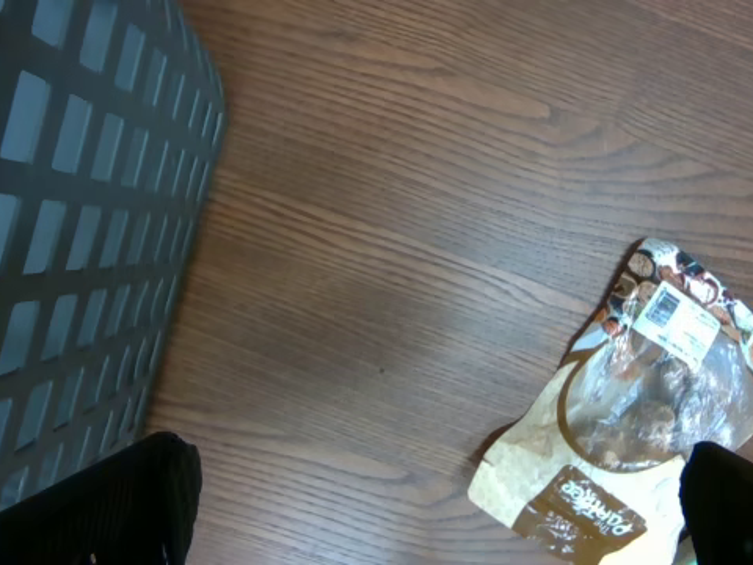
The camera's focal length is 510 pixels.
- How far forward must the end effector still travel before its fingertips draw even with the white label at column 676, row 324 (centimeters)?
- 23.0 centimeters
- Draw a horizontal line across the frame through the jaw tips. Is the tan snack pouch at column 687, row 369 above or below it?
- above
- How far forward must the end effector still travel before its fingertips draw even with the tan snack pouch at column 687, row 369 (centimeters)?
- 21.3 centimeters
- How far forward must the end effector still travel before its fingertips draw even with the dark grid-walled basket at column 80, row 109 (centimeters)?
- 11.8 centimeters
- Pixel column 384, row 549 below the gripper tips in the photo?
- yes
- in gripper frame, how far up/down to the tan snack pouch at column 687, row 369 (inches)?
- 5.2 inches down
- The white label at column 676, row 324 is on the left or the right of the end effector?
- right
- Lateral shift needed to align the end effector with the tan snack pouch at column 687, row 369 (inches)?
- 6.7 inches to the right
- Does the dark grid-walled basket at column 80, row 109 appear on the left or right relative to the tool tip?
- left
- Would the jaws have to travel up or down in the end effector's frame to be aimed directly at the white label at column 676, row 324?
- down
